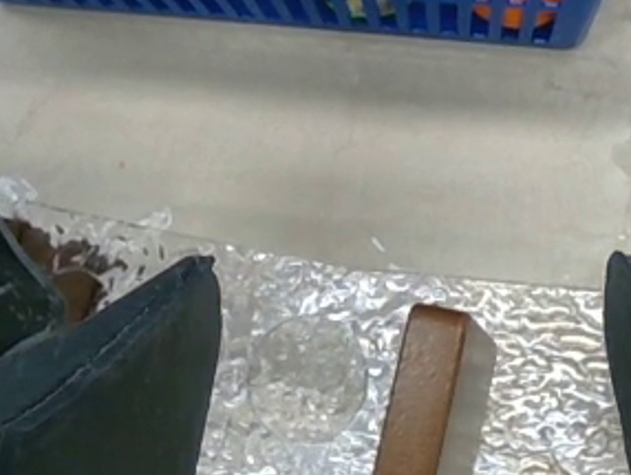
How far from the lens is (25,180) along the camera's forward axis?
18.35 inches

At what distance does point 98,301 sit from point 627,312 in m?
0.347

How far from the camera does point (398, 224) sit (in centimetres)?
41.9

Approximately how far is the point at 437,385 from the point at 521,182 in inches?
6.95

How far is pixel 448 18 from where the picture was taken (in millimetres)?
413

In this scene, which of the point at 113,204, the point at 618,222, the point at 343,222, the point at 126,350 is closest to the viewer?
the point at 126,350

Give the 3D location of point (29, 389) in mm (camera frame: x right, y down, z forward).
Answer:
(-28, 15, 92)

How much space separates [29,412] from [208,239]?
352 millimetres

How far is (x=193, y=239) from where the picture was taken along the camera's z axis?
0.438 meters

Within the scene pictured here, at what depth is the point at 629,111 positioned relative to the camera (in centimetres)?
40.9

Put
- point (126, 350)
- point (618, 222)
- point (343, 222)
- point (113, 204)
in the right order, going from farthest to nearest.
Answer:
point (113, 204) → point (343, 222) → point (618, 222) → point (126, 350)

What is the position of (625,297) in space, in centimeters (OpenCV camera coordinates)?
(4.7, 0.9, 13.0)

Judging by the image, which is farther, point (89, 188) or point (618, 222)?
point (89, 188)

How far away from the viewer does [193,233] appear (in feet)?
1.442

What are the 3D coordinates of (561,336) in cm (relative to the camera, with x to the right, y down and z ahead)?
(11.1, 4.5, 38.8)

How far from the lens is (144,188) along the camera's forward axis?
0.451m

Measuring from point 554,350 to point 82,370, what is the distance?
0.320 m

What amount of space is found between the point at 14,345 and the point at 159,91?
0.636 ft

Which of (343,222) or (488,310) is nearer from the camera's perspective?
(488,310)

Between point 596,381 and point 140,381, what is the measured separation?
310mm

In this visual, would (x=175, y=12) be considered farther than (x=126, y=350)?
Yes

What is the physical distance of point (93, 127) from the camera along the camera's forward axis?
1.530ft

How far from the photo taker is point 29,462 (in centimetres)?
8.2
